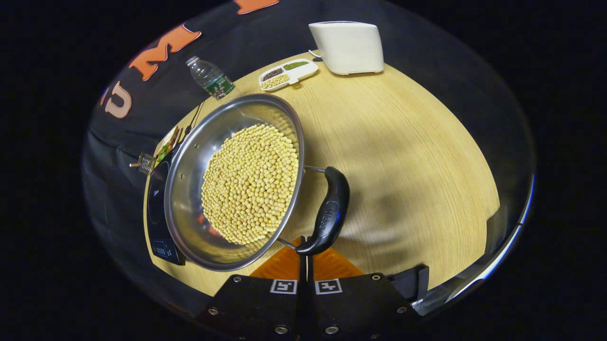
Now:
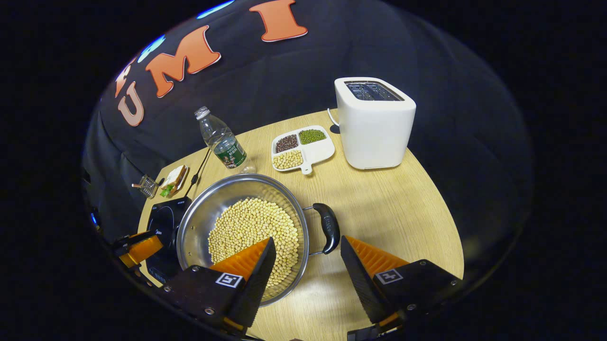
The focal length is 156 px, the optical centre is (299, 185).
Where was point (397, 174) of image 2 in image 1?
[383, 79]
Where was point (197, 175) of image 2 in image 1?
[191, 125]
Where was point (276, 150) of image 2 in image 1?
[263, 80]
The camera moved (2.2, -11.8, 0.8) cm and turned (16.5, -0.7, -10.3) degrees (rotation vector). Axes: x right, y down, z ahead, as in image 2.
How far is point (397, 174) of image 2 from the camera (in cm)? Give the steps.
In image 1: (383, 79)
Lens distortion: too large to triangulate
Depth by eye: about 26.0 cm
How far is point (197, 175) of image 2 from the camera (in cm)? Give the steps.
In image 1: (191, 125)
Lens distortion: too large to triangulate
Depth by eye: about 41.8 cm
